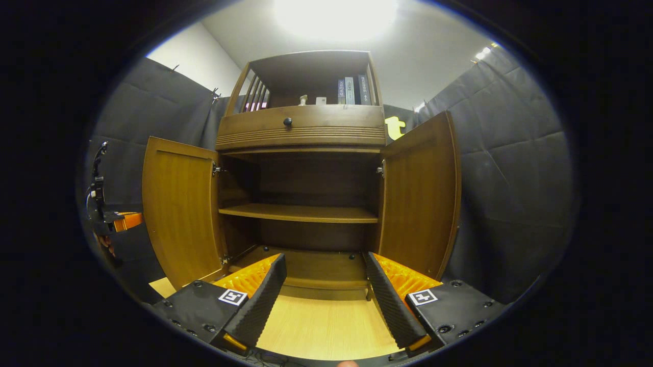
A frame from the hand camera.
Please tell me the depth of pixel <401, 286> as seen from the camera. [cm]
approx. 8.0 cm

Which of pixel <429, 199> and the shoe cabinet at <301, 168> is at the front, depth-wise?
pixel <429, 199>

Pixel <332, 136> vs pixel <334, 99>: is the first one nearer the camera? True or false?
true

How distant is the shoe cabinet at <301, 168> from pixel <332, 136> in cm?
approx. 38.3 cm

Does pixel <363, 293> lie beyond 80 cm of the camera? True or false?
false

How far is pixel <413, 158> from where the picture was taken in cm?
approx. 26.1 cm

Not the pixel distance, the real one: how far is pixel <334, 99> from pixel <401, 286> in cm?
approx. 86.4 cm

